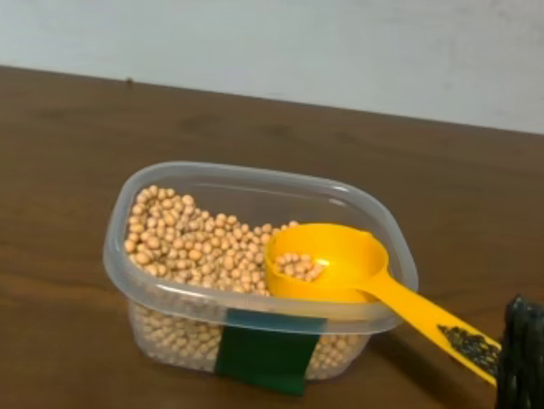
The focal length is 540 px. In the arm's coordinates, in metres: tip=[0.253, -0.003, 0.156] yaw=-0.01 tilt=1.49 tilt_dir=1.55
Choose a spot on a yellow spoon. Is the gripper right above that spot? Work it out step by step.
Yellow spoon: pixel (339, 247)
Going straight down, the gripper lands: below the picture
Error right in the picture: about 0.082 m
Error up in the picture: about 0.183 m
Picture right, in the arm's axes = (cos(yaw), sin(yaw)) = (cos(-0.01), sin(-0.01)) = (1.000, -0.010)
Picture up, in the arm's axes = (-sin(yaw), cos(yaw)) = (0.010, 1.000)
Move = error right * picture right + error up * picture up = 0.082 * (1.000, -0.010) + 0.183 * (0.010, 1.000) = (0.084, 0.182) m
Target = tip + move = (0.253, -0.003) + (0.084, 0.182) = (0.337, 0.179) m
Length of the move = sqrt(0.084^2 + 0.182^2) = 0.200 m
Lined up (within 0.02 m)? 0.200 >= 0.02, so no
